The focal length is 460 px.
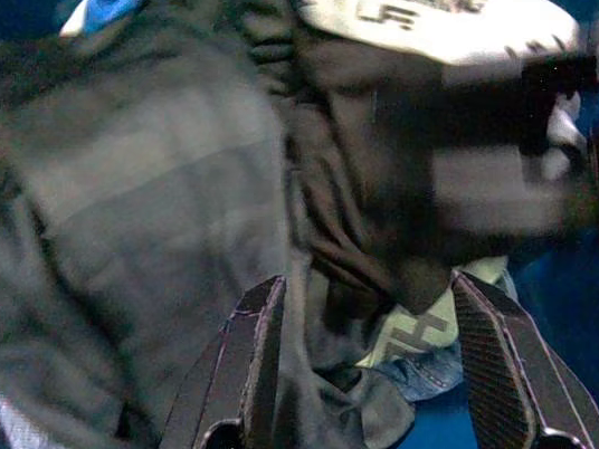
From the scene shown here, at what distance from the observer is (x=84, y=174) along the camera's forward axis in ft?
0.511

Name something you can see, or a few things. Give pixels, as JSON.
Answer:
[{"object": "waistband", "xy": [430, 17]}]

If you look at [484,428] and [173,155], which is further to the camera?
[173,155]

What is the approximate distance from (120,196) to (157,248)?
0.022m

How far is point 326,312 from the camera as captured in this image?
8.43 inches

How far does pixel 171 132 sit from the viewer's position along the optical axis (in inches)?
6.67

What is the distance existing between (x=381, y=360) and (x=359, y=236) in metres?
0.073

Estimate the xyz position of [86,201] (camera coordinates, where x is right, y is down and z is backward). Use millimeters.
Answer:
(-71, -8, -153)

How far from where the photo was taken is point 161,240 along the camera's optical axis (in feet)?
0.518

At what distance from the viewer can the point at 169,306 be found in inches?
6.18

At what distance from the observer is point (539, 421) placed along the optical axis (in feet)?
0.214

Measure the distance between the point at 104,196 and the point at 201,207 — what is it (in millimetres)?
33

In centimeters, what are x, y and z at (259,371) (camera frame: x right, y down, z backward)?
(-0.7, 2.6, -7.9)

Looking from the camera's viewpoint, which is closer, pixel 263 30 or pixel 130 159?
pixel 130 159

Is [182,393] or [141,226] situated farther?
[141,226]

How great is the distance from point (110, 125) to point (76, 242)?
45 millimetres

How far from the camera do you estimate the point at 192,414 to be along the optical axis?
70 millimetres

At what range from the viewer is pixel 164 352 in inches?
5.84
